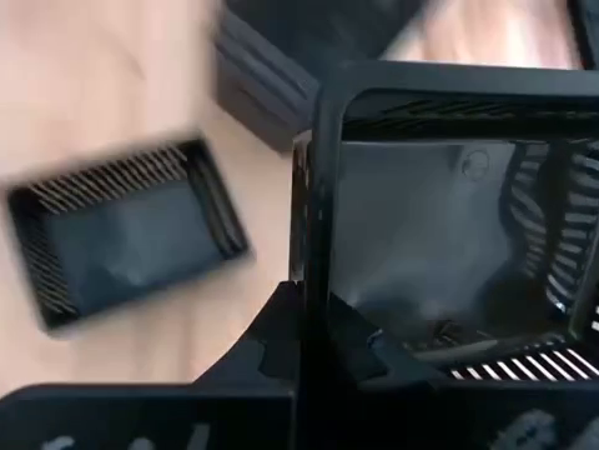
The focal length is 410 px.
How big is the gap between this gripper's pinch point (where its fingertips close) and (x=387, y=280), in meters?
0.064

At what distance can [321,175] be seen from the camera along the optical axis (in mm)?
83

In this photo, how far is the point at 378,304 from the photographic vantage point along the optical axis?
16.4 cm

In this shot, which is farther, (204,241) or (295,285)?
(204,241)

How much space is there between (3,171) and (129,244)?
4.67 inches

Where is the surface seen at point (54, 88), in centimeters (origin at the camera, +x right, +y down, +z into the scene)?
(-21.9, -12.2, 34.2)

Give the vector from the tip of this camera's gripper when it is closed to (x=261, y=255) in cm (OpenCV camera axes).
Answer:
(-3.7, 0.9, 26.2)

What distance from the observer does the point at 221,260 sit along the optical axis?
13.93 inches

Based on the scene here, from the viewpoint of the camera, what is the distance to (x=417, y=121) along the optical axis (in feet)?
0.446

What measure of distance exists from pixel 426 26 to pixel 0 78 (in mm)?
462

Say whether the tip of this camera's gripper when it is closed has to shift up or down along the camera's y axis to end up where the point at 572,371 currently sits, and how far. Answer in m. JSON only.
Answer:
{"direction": "down", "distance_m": 0.042}

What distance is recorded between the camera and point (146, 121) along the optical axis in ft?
1.191

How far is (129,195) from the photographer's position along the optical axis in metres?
0.342

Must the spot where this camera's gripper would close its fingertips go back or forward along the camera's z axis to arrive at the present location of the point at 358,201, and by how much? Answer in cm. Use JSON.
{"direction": "forward", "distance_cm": 4.5}

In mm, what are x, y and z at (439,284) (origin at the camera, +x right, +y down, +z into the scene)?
(57, 24, 172)

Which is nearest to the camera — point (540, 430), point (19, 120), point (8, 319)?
point (540, 430)

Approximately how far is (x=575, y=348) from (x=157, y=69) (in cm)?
37.9

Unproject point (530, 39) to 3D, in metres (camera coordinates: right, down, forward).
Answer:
(0.303, -0.244, 0.557)

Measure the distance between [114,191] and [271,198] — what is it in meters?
0.142

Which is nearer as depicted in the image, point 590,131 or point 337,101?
point 337,101

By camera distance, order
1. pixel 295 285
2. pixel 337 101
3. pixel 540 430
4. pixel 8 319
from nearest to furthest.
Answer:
1. pixel 540 430
2. pixel 337 101
3. pixel 295 285
4. pixel 8 319

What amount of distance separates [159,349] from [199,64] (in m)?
0.270

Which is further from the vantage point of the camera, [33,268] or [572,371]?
[33,268]

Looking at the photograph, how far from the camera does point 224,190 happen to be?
353 millimetres

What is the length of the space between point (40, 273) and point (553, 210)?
13.26 inches

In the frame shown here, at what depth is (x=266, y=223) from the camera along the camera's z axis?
1.249 feet

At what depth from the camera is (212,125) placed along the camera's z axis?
384 millimetres
